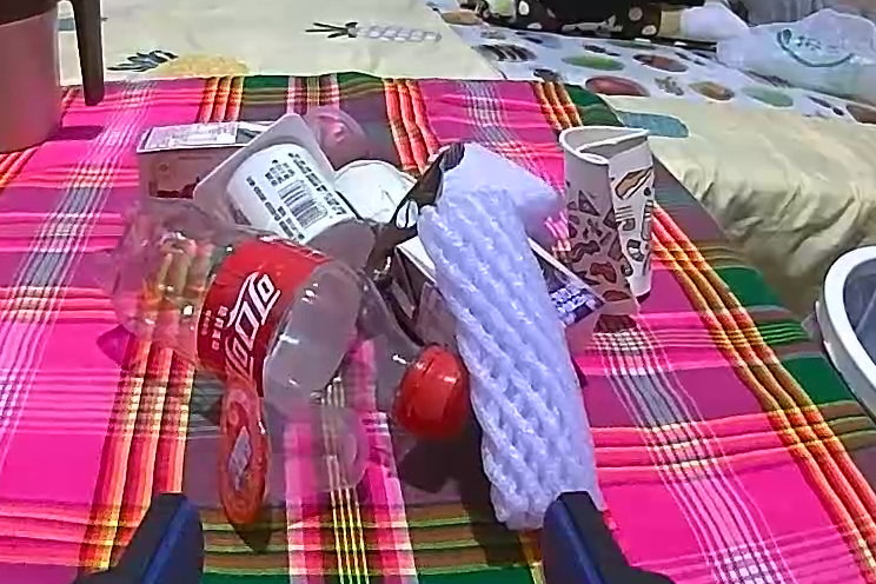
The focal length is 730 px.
In the robot's view, is the red cap at (435, 393) wider than 1 cm? Answer yes or no.
Answer:
Yes
To drag the red cap at (435, 393) across to the red label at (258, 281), does it go up or down in the image?
Answer:
Up
Getting the red label to the red cap at (435, 393) means moving it which way on screen, right or left?
Answer:
Right
